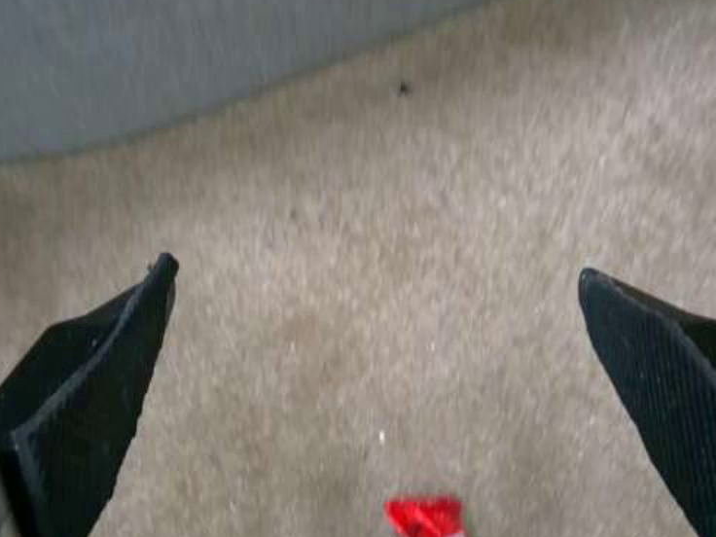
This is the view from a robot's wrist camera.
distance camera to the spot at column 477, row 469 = 31.4 centimetres
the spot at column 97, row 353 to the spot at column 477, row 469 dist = 27.5 centimetres
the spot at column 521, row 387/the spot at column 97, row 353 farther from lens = The spot at column 521, row 387
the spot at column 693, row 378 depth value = 8.5 centimetres
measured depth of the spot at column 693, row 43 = 34.6 centimetres
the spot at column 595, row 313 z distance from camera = 11.8 centimetres
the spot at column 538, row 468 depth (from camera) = 31.3 centimetres
